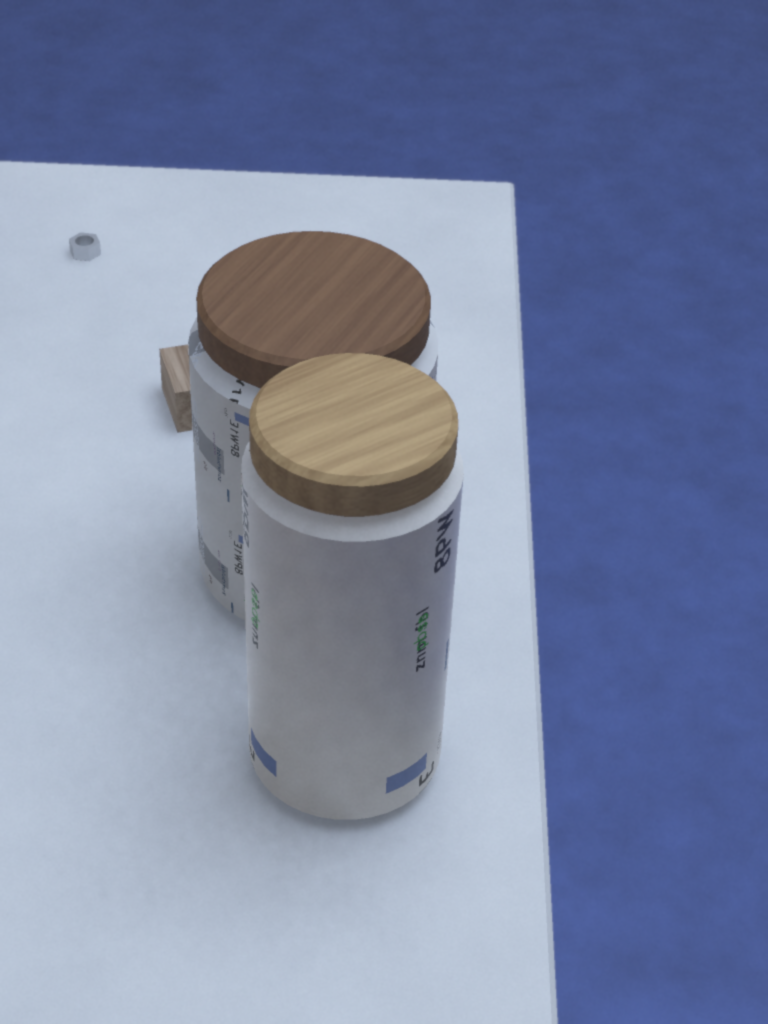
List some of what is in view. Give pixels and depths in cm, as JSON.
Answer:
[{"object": "nut", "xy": [85, 246], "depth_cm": 80.8}]

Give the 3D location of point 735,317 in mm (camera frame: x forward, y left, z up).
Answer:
(2145, -427, 236)

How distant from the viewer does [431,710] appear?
0.56m

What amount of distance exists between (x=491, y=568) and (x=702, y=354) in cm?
147.4

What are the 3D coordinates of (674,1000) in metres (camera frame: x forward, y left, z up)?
(1.432, -0.235, -0.396)

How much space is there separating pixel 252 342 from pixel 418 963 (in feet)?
0.65

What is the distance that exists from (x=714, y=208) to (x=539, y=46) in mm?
484

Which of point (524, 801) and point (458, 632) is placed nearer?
point (524, 801)

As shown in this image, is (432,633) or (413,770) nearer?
(432,633)

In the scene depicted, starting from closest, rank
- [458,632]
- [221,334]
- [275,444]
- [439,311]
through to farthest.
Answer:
[275,444], [221,334], [458,632], [439,311]

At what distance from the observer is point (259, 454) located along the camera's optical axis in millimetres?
490

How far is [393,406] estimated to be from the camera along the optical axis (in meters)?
0.50

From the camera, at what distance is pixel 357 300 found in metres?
0.58

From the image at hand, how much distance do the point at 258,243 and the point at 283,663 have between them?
155 mm

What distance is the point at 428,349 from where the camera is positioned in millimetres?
589

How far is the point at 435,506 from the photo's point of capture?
49.6cm

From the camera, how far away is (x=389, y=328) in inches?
22.36

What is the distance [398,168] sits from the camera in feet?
7.80
